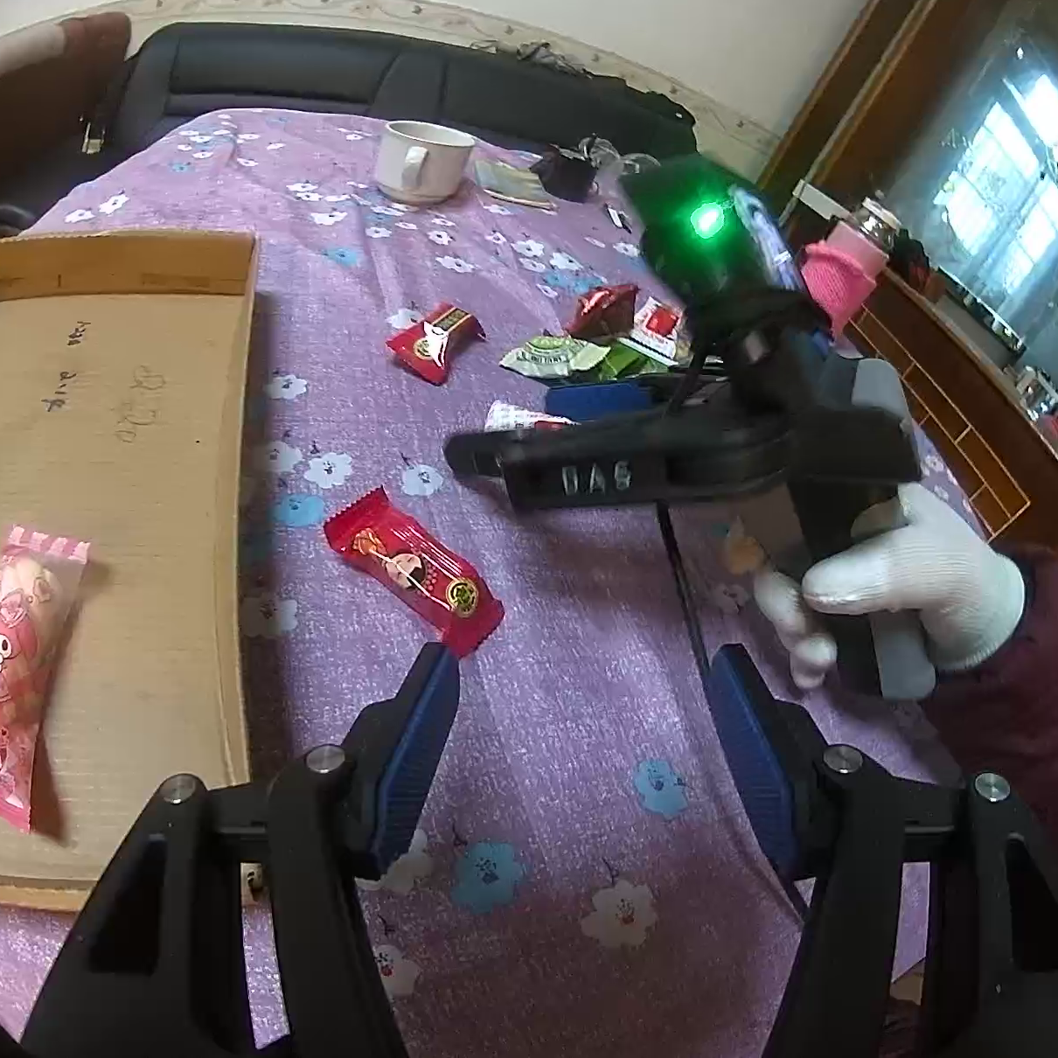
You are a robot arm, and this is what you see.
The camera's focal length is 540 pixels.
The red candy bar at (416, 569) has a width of 2.4 cm.
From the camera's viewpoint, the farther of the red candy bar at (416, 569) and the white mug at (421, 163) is the white mug.
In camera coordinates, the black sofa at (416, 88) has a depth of 104.6 cm.
